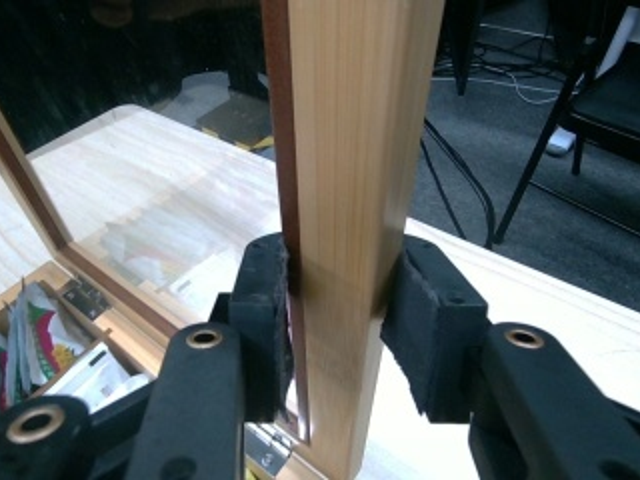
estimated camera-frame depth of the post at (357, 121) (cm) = 6.7
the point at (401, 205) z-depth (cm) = 8.2
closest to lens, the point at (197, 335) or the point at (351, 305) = point at (197, 335)
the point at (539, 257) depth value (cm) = 119.4
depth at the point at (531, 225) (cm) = 127.1
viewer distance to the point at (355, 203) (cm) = 7.6
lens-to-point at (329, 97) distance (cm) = 6.7
